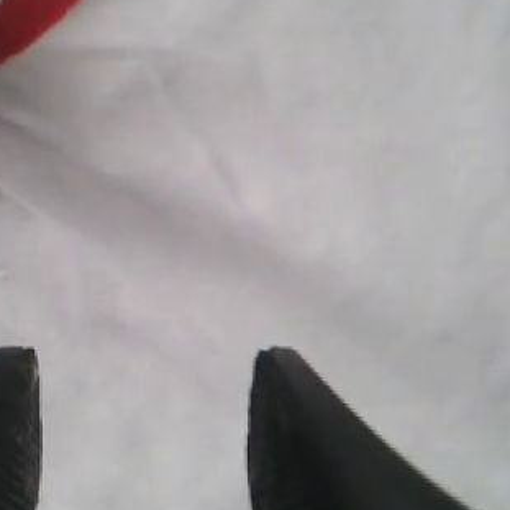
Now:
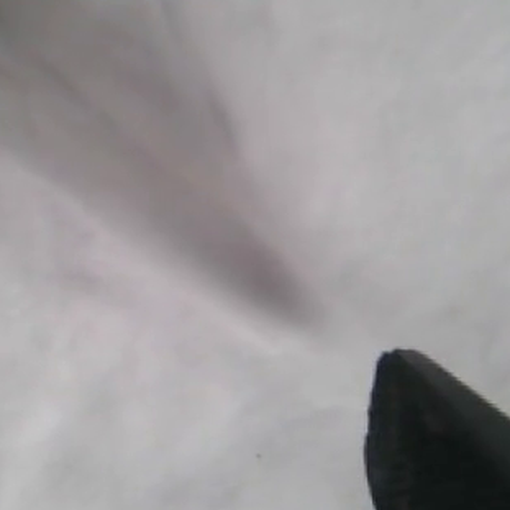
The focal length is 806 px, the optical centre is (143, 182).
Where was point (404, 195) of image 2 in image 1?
[399, 231]
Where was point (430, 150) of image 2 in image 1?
[419, 188]
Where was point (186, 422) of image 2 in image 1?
[214, 452]
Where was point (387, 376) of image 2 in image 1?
on the gripper
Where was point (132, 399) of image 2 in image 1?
[162, 432]
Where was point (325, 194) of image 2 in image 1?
[323, 234]
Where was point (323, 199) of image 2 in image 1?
[322, 238]
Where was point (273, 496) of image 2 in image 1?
out of view
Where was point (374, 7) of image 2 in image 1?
[349, 65]
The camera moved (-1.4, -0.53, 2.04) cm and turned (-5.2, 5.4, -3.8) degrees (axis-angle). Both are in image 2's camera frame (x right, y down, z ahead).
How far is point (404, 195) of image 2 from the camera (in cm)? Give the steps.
Same point in image 1: (399, 231)
Lens distortion: small
With the camera's turn undone = (399, 231) rotated by (5.2, -5.4, 3.8) degrees = (316, 171)
Disparity in x = 316 - 404 = -88 px
Pixels from centre = 316 - 143 = 173 px
Depth = (focal length × move right - pixels from centre × move ahead) / disparity = (806 × (-1.4) - 173 × 2.04) / (-88) = (-1128.4 - 352.92) / (-88) = -1481.32 / (-88) = 16.8 cm
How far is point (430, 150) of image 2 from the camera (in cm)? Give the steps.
Same point in image 1: (419, 188)
Lens distortion: small
With the camera's turn undone = (419, 188) rotated by (5.2, -5.4, 3.8) degrees = (339, 131)
Disparity in x = 339 - 430 = -91 px
Pixels from centre = 339 - 143 = 196 px
Depth = (focal length × move right - pixels from centre × move ahead) / disparity = (806 × (-1.4) - 196 × 2.04) / (-91) = (-1128.4 - 399.84) / (-91) = -1528.24 / (-91) = 16.8 cm
